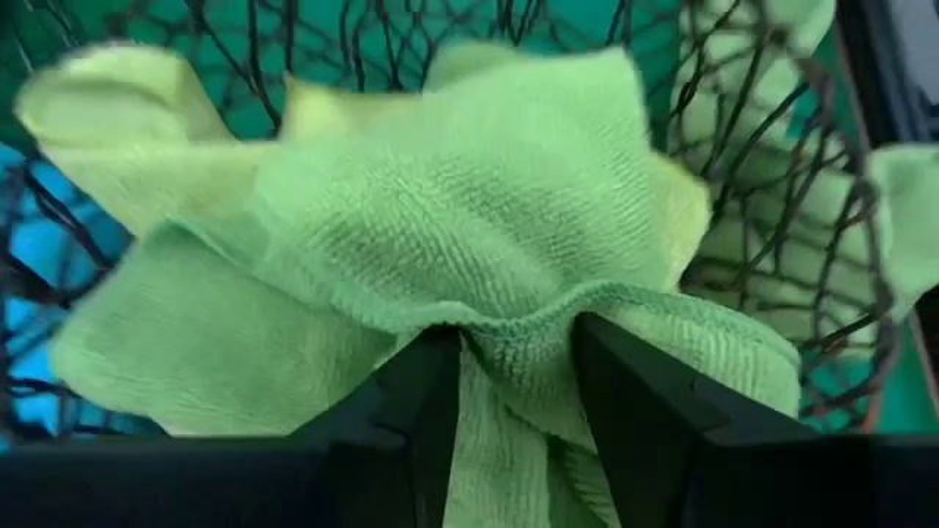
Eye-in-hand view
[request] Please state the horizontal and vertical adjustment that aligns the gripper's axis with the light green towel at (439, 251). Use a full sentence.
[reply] Before approaching the light green towel at (439, 251), the arm must first move 17mm to the left and 22mm up.
